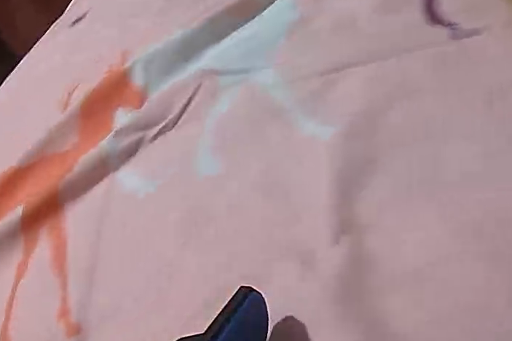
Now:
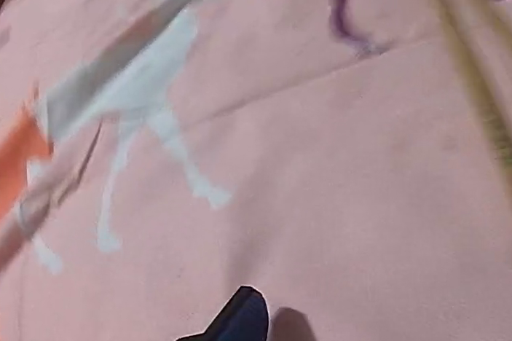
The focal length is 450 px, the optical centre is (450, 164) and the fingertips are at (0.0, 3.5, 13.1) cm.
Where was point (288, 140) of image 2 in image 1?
[392, 94]
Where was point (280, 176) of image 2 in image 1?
[383, 119]
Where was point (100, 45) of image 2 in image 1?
[199, 18]
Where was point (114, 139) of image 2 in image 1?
[215, 90]
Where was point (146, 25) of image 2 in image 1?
[247, 5]
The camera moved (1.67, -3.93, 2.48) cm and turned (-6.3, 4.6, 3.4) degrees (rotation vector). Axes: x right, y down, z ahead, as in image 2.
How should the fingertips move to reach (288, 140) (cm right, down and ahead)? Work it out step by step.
In image 1: (392, 94)
Lens distortion: small
With the camera's turn undone = (392, 94) rotated by (6.3, -4.6, -3.4) degrees = (347, 46)
Shift in y = 46 - 140 = -94 px
Pixels from centre = 46 - 164 = -118 px
Depth = (focal length × move down - pixels from centre × move ahead) / shift = (450 × (-3.93) - (-118) × 2.48) / (-94) = (-1768.5 - (-292.64)) / (-94) = -1475.86 / (-94) = 15.7 cm
Right of the camera ≈ -5.9 cm
Down from the camera ≈ -0.9 cm
From the fingertips = (right, down, depth) - fingertips = (-5.9, -0.9, 15.7) - (0.0, 3.5, 13.1) = (-5.9, -4.4, 2.6) cm
Between the fingers? no
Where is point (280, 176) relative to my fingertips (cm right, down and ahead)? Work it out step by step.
In image 1: (383, 119)
Lens distortion: small
With the camera's turn undone = (383, 119) rotated by (6.3, -4.6, -3.4) degrees = (340, 72)
Shift in y = 72 - 176 = -104 px
Pixels from centre = 72 - 164 = -92 px
Depth = (focal length × move down - pixels from centre × move ahead) / shift = (450 × (-3.93) - (-92) × 2.48) / (-104) = (-1768.5 - (-228.16)) / (-104) = -1540.34 / (-104) = 14.8 cm
Right of the camera ≈ -5.9 cm
Down from the camera ≈ 0.4 cm
From the fingertips = (right, down, depth) - fingertips = (-5.9, 0.4, 14.8) - (0.0, 3.5, 13.1) = (-5.9, -3.1, 1.7) cm
Between the fingers? no
